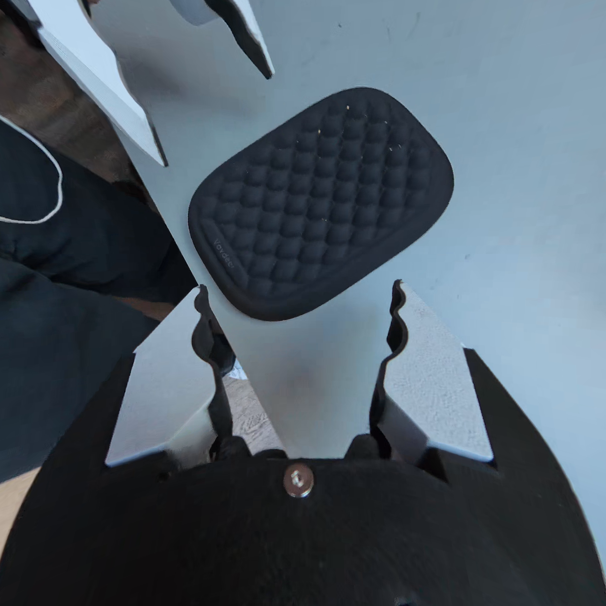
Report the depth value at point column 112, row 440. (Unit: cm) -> Approx. 6.1 centimetres
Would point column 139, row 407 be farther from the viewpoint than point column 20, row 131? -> Nope
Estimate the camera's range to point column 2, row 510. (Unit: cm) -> Approx. 85.1 centimetres
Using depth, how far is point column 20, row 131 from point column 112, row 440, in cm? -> Approx. 40.6 centimetres
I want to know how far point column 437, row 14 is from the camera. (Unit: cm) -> Approx. 21.1 centimetres
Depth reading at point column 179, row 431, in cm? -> Approx. 6.2 centimetres
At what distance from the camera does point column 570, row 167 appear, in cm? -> Approx. 18.2 centimetres
